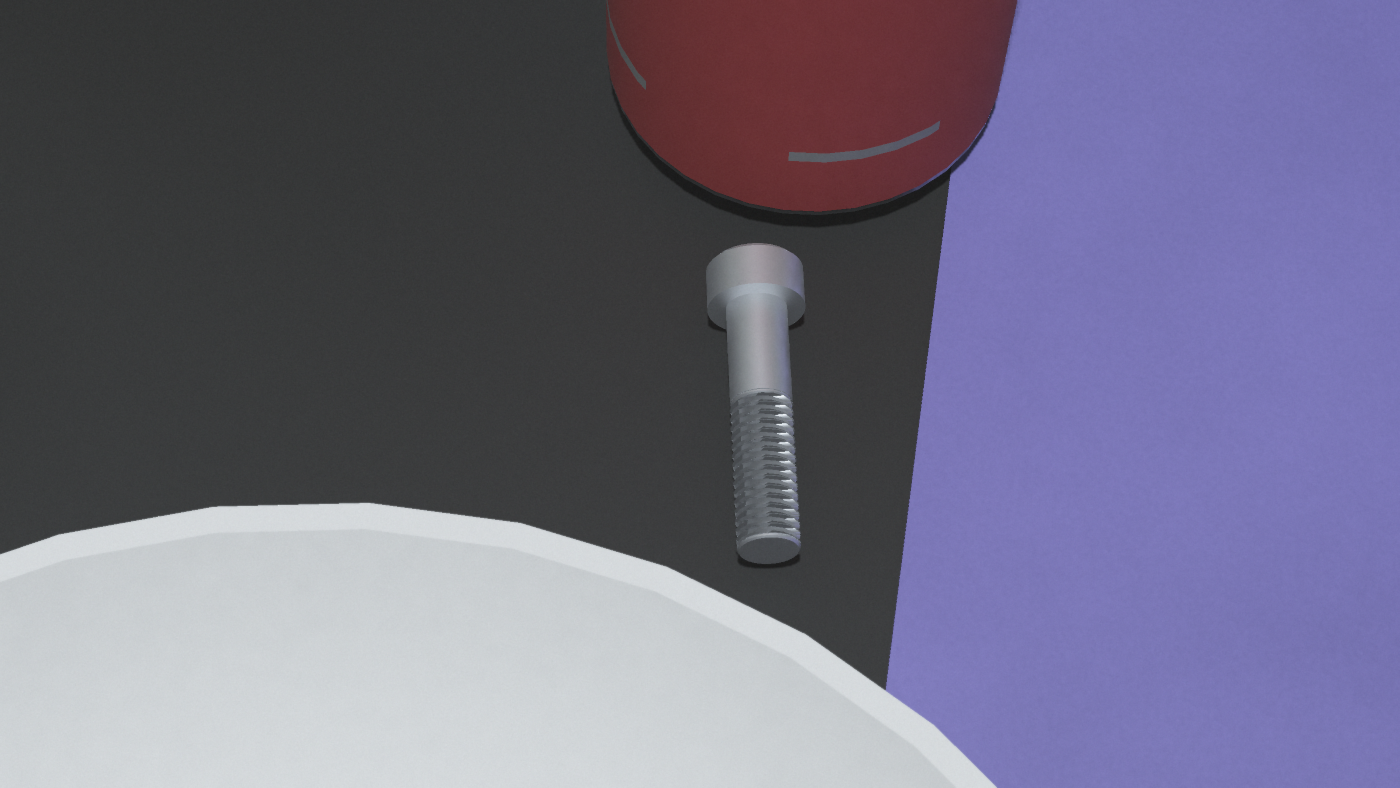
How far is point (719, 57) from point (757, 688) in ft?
0.28

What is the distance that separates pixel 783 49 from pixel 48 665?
0.361 feet

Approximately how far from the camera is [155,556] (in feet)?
0.88

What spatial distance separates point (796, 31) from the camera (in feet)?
1.01

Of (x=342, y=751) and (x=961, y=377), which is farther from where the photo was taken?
(x=961, y=377)

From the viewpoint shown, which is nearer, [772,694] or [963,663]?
[772,694]

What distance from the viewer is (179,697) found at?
279 mm

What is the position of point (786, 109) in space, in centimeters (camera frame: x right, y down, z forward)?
(1.1, -3.5, 32.1)

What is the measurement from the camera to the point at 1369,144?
353mm

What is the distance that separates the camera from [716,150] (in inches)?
13.11

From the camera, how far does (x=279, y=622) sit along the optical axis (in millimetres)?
276

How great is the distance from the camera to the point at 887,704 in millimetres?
262

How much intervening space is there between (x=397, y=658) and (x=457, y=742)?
1.2 cm

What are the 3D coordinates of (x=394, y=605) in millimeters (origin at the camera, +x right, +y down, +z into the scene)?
(-32, 22, 275)

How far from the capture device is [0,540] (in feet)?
1.05

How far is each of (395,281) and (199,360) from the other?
0.03 meters

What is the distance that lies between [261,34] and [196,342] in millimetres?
49

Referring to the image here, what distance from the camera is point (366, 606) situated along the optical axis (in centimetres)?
27.6

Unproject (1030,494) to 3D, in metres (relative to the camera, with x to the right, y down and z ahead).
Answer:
(0.041, 0.012, 0.326)

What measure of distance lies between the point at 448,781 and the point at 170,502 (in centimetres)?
6.2
